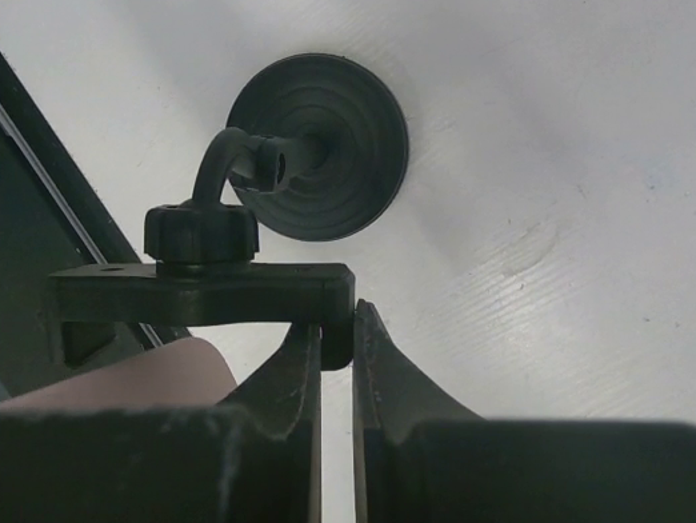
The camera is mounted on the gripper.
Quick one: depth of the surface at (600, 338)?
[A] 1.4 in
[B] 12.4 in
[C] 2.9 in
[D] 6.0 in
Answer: [B] 12.4 in
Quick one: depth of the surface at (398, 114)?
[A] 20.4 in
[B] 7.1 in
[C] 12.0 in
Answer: [C] 12.0 in
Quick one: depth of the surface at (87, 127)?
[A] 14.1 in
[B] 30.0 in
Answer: [A] 14.1 in
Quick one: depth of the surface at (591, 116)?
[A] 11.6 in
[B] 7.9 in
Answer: [A] 11.6 in
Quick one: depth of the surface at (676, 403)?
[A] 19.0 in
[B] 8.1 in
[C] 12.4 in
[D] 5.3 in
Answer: [C] 12.4 in
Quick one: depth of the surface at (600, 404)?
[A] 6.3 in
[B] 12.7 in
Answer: [B] 12.7 in
